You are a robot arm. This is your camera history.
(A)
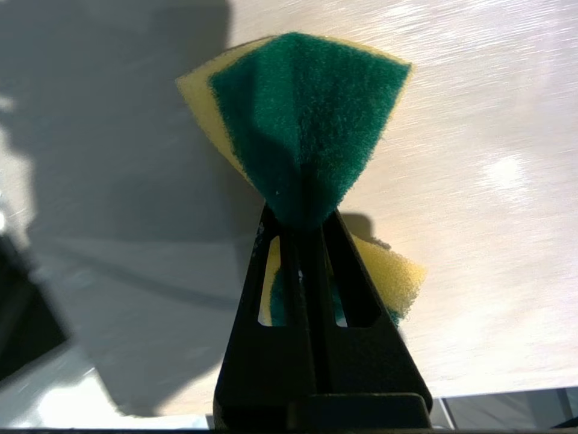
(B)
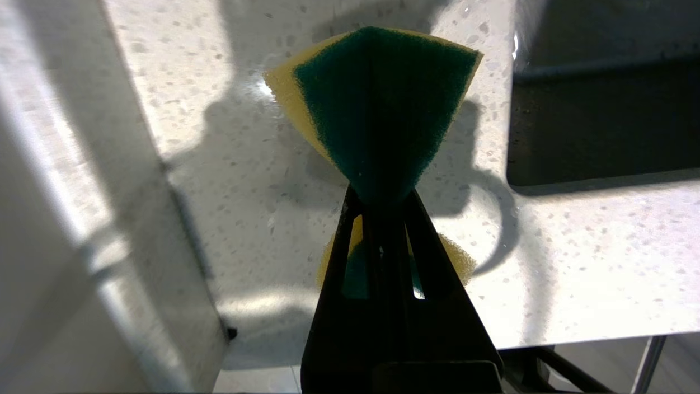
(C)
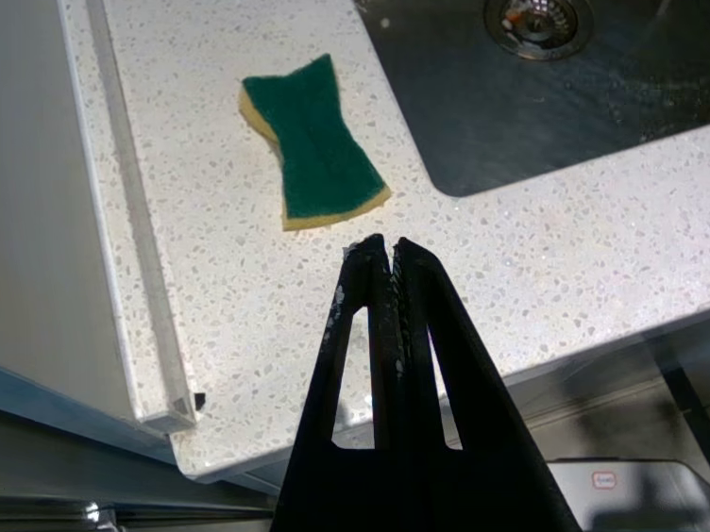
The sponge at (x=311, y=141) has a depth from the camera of 346 millimetres.
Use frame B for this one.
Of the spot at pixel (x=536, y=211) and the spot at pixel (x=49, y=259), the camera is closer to the spot at pixel (x=49, y=259).
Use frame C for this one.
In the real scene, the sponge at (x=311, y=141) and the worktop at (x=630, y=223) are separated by 177 millimetres, point to point.
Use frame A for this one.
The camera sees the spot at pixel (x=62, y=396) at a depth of 251 millimetres.
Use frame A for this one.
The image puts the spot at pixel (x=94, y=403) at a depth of 259 millimetres.
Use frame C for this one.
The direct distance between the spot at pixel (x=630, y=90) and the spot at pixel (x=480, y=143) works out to 173 millimetres.
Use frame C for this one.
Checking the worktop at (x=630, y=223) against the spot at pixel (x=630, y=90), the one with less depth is the worktop at (x=630, y=223).
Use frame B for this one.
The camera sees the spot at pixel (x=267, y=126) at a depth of 165 millimetres.
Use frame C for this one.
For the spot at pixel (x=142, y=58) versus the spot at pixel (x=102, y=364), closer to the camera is the spot at pixel (x=102, y=364).
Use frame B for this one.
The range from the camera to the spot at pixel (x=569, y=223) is 182 millimetres.
